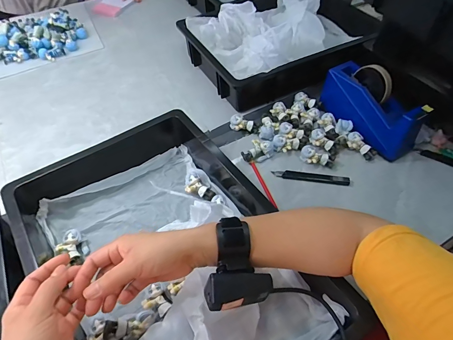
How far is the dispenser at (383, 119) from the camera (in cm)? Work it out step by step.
Edges: (324, 83), (416, 137)
Actual size ≈ 21.0 cm
Size in the image = √((416 − 324)² + (137 − 83)²) = 107 px
Focal length ≈ 310 px
Depth = focal length × actual size / size in the image = 310 × 21.0 / 107 = 60.8 cm
